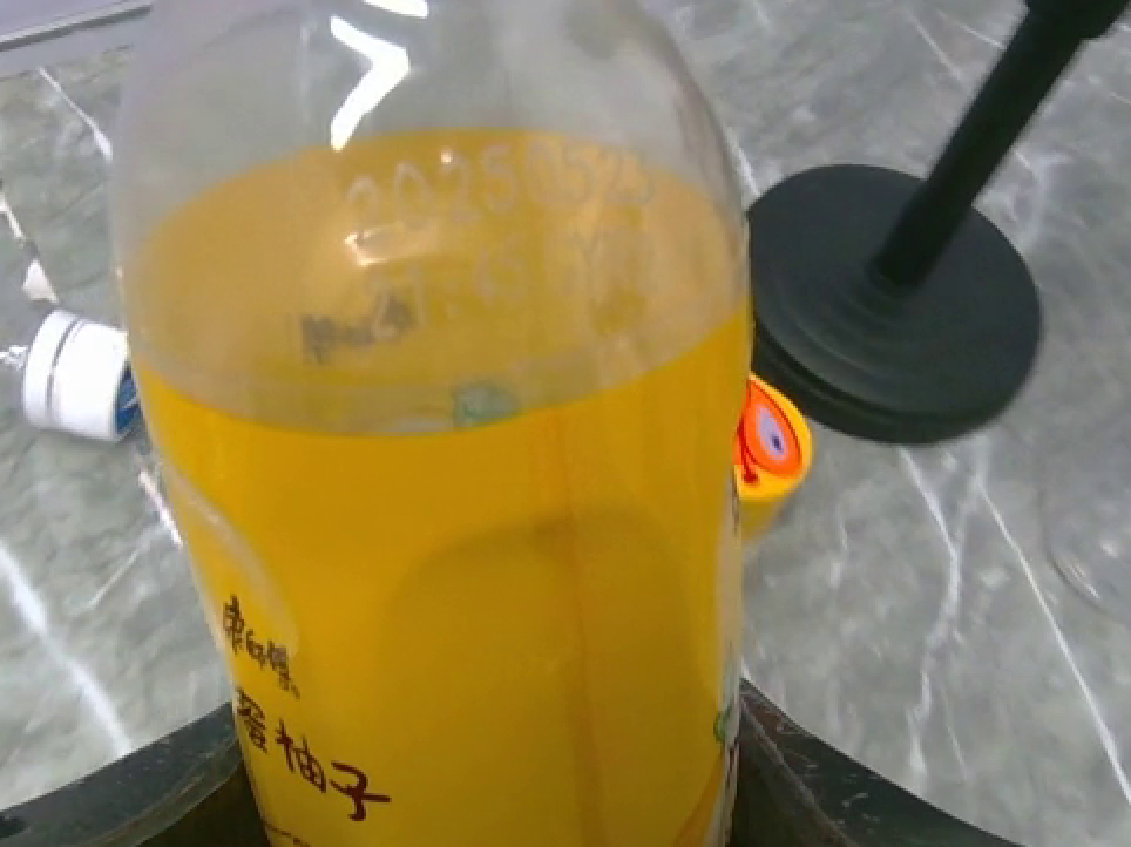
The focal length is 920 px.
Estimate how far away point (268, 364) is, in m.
0.06
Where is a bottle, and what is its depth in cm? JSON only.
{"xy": [430, 231], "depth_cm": 5.7}
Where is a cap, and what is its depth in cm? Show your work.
Location: (76, 383)
Edge pixels: (72, 432), (95, 322)
Size in pixels = √((95 − 72)² + (432 − 322)²) = 112 px
True size ≈ 2.9 cm
Distance from the camera = focal length × true size ÷ size in pixels = 920 × 2.9 ÷ 112 = 23.8 cm
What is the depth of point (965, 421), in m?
0.29
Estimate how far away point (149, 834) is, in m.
0.08
